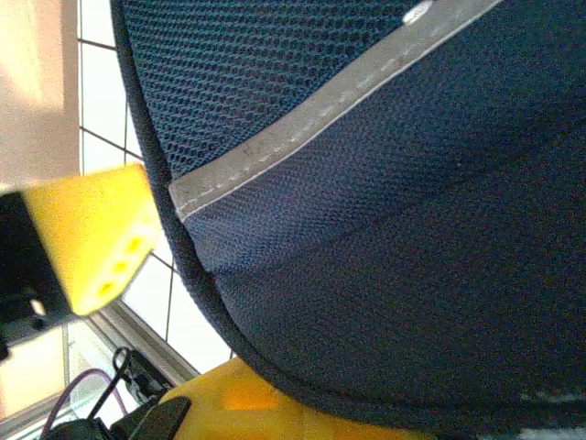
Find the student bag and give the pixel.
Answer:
[385,275]

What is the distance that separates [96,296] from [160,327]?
304mm

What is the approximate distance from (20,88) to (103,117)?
0.446 feet

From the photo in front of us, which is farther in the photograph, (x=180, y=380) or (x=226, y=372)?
(x=180, y=380)

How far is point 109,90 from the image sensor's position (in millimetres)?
394

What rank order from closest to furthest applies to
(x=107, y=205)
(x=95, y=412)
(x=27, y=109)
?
(x=107, y=205) < (x=95, y=412) < (x=27, y=109)

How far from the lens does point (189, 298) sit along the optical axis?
37.6 cm

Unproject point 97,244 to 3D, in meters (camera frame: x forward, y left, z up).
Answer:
(0.137, 0.074, -0.008)

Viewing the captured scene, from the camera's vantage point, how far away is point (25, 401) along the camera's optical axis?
2.034 ft

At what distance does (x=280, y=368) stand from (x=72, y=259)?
0.108 metres

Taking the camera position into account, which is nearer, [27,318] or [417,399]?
[417,399]

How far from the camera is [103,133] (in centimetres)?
42.0

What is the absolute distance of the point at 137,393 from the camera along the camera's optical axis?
45.5cm

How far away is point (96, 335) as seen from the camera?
1.782ft

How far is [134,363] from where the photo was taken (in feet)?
1.502

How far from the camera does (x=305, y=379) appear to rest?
69 millimetres

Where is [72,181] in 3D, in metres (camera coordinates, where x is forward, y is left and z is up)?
(0.138, 0.085, 0.016)
